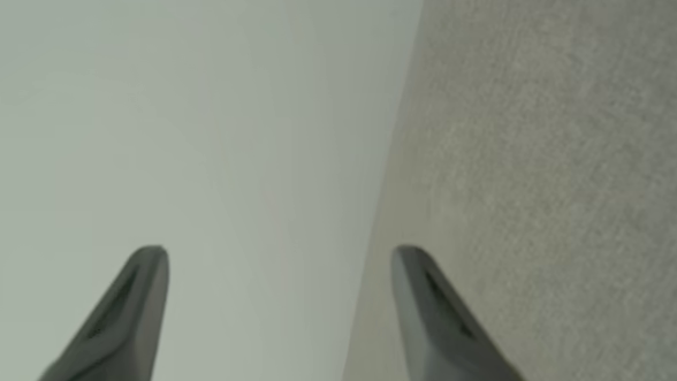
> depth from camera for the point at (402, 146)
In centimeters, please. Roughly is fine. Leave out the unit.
40
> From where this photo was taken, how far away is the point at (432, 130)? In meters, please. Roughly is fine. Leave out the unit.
0.34
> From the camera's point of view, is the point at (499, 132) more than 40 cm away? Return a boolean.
false
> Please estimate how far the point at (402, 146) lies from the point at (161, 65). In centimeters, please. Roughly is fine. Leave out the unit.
33
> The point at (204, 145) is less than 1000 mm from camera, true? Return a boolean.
true
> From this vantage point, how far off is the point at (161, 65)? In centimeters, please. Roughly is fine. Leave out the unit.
60
